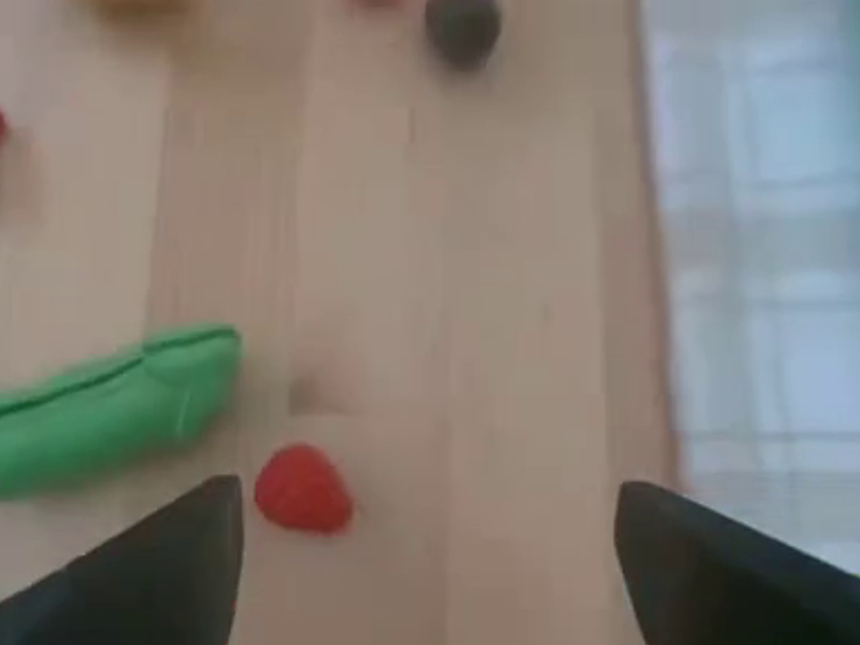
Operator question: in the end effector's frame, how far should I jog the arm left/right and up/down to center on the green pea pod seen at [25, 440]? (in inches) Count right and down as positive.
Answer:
(-4.1, 1.0)
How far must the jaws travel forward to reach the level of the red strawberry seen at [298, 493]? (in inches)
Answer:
3.2
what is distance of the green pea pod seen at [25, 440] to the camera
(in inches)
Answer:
7.8
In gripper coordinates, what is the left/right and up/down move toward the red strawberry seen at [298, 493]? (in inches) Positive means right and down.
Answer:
(-1.2, 1.5)
